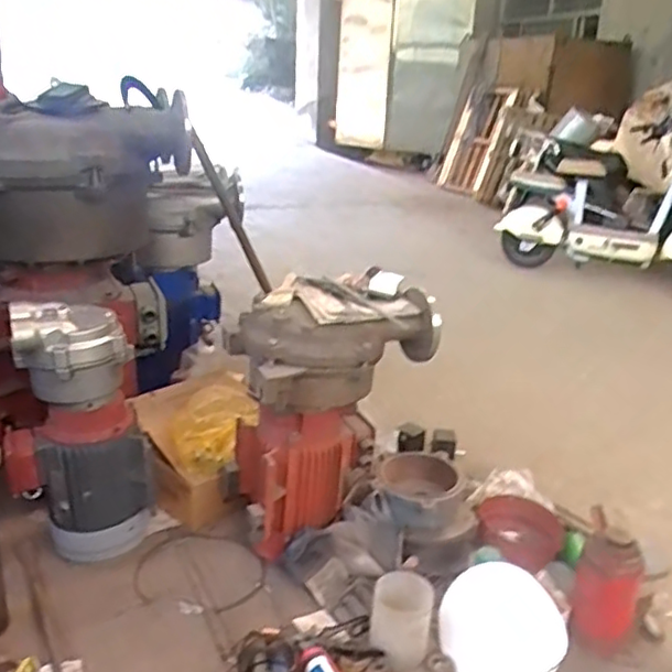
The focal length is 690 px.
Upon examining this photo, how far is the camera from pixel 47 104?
56.48 inches

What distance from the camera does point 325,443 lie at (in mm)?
1503

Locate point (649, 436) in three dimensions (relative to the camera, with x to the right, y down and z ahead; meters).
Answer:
(1.061, 0.341, 2.336)

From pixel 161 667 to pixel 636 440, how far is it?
168.9cm

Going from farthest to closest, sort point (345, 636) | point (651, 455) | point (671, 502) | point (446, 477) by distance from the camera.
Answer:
point (651, 455), point (671, 502), point (446, 477), point (345, 636)

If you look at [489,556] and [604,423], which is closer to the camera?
[489,556]

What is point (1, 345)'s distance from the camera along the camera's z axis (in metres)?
1.617

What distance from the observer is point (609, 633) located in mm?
1341

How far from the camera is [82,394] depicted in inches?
55.99

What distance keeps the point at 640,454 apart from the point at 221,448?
54.20 inches

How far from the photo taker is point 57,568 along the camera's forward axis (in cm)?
151.9

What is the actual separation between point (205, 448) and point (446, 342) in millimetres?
1463

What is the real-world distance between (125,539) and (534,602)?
35.40 inches

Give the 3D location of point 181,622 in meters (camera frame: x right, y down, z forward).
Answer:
(-0.314, 0.582, 1.401)

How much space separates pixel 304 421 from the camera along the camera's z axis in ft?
4.753

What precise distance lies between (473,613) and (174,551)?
0.678m

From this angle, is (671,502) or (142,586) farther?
(671,502)

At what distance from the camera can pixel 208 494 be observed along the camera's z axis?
5.433 ft

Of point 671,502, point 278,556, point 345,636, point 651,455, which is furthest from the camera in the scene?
point 651,455

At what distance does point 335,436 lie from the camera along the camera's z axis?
1.498 meters

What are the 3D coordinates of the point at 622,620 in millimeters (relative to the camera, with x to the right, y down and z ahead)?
(555, 551, 1336)

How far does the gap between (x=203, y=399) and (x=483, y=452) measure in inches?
38.76

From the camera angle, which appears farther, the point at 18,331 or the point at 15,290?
the point at 15,290
